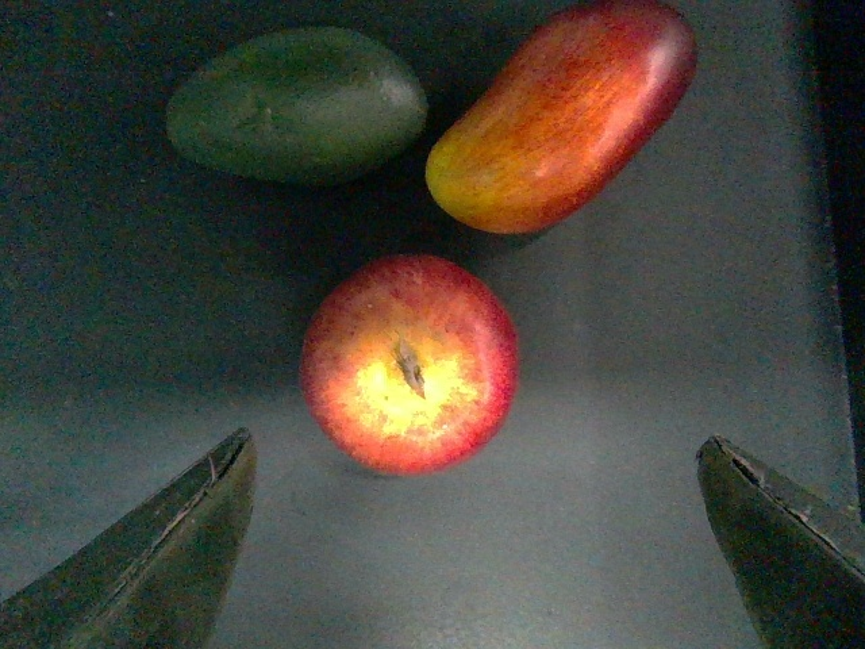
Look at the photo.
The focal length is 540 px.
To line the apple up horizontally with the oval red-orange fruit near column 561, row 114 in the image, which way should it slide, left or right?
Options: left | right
right

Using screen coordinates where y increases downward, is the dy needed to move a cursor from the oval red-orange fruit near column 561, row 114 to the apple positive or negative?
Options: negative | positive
positive

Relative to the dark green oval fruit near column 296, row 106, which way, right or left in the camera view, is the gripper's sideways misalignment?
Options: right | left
right

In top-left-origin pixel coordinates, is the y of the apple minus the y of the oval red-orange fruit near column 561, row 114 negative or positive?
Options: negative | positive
positive

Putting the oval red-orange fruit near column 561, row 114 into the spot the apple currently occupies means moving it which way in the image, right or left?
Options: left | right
left

